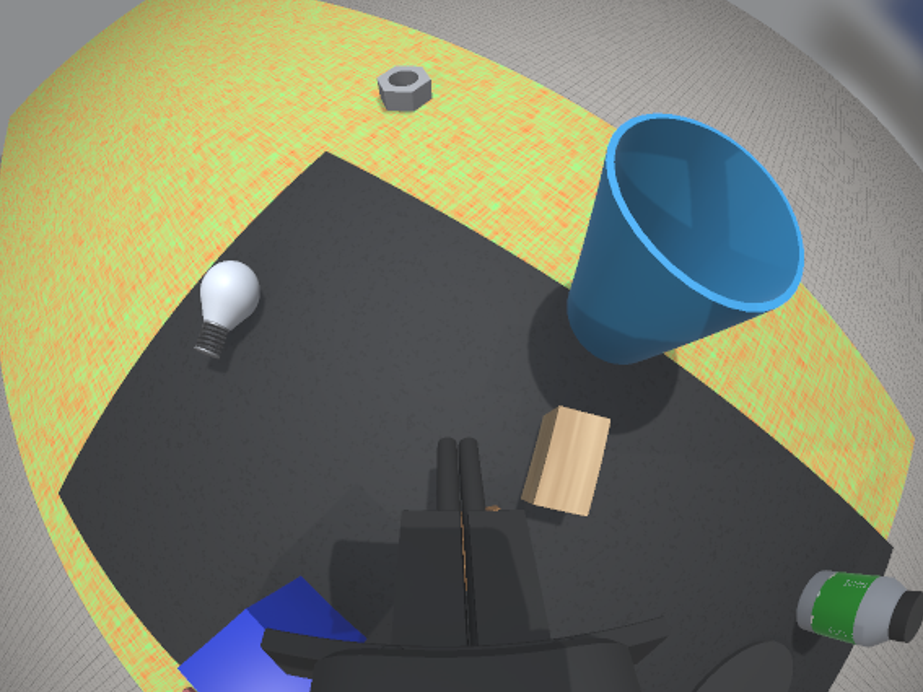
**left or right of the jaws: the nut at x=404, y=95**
left

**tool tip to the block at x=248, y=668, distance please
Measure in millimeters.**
130mm

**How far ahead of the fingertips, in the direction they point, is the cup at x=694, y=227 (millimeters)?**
55mm

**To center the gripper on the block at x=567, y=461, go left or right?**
right

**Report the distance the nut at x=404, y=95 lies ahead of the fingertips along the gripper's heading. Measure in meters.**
0.199m

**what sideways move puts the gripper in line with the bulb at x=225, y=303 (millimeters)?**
left: 122mm

